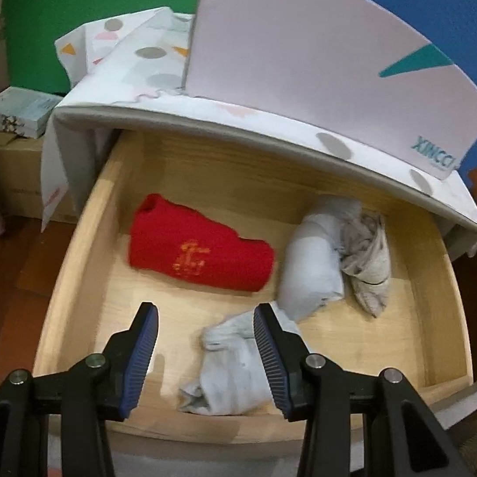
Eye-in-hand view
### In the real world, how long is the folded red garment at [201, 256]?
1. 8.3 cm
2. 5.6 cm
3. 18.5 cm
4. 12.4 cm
4

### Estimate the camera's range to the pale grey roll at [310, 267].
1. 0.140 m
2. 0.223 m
2

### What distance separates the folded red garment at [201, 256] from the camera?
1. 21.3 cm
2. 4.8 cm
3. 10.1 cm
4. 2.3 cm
1

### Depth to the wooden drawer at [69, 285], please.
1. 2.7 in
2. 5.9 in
2

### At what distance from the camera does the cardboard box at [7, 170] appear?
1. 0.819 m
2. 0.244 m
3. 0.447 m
3

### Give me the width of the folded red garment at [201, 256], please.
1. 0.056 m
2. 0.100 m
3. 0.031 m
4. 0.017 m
1

